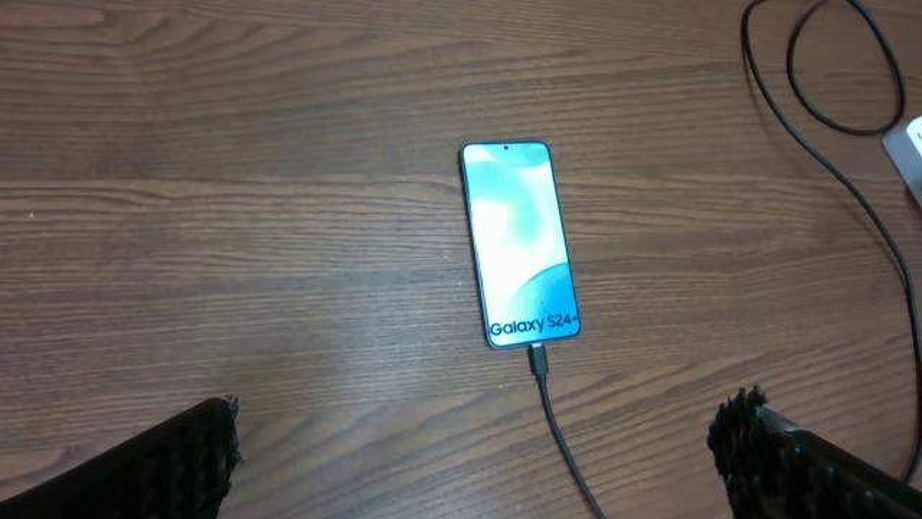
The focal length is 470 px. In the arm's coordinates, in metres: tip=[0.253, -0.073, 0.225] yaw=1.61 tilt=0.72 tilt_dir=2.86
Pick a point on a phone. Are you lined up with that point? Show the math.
Phone: at (513, 203)
Going straight down, the gripper lands at: (364, 383)
Error right in the image ≈ 0.105 m
Error up in the image ≈ 0.136 m
Image right, in the arm's axes = (cos(yaw), sin(yaw)) = (cos(1.61), sin(1.61)) = (-0.039, 0.999)
Image up, in the arm's axes = (-sin(yaw), cos(yaw)) = (-0.999, -0.039)
Move = error right * image right + error up * image up = 0.105 * (-0.039, 0.999) + 0.136 * (-0.999, -0.039) = (-0.140, 0.100) m
New position = tip + move = (0.253, -0.073) + (-0.140, 0.100) = (0.113, 0.027) m
Length of the move = sqrt((-0.140)^2 + 0.100^2) = 0.172 m
Lined up (within 0.02 m)? 0.172 >= 0.02, so no
